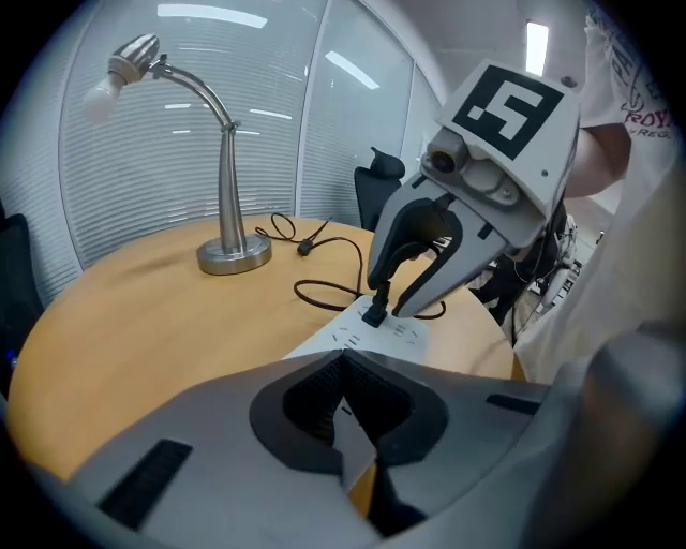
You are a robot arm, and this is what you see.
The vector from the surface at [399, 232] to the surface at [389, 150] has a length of 150 centimeters.
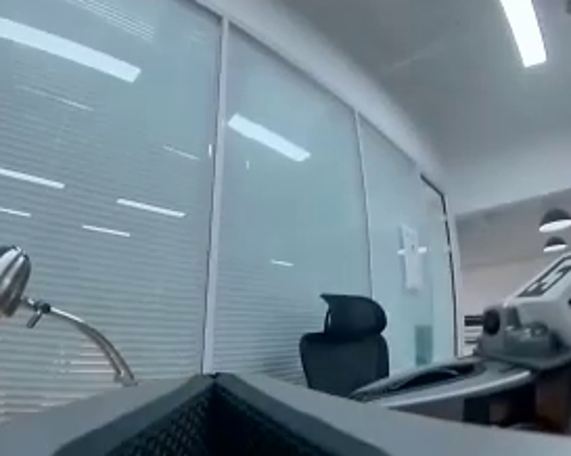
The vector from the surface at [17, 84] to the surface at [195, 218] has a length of 69 centimeters.
